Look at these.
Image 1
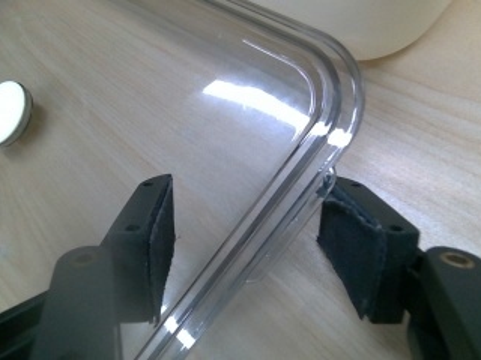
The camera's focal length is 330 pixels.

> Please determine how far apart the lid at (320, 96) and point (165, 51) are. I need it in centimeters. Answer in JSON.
{"result_cm": 7.9}
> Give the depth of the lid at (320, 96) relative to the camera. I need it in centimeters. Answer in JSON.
{"result_cm": 12.4}
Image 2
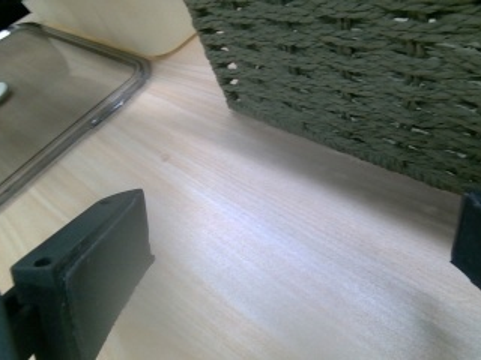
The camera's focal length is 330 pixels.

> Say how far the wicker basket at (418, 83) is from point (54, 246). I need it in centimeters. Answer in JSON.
{"result_cm": 11.9}
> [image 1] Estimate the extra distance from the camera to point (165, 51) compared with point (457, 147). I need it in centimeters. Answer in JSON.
{"result_cm": 4.9}
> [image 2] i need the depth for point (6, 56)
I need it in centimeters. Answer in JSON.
{"result_cm": 38.9}
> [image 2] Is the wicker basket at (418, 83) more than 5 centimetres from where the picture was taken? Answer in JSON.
{"result": true}
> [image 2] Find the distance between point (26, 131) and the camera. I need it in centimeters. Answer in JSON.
{"result_cm": 27.7}
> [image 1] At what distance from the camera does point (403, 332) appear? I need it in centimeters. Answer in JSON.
{"result_cm": 9.2}
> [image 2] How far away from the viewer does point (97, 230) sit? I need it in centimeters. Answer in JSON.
{"result_cm": 7.4}
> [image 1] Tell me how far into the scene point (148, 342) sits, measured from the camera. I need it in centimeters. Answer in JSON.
{"result_cm": 11.7}
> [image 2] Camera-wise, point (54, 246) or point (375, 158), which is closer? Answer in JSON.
{"result": "point (54, 246)"}
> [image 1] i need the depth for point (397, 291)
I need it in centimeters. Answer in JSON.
{"result_cm": 7.5}
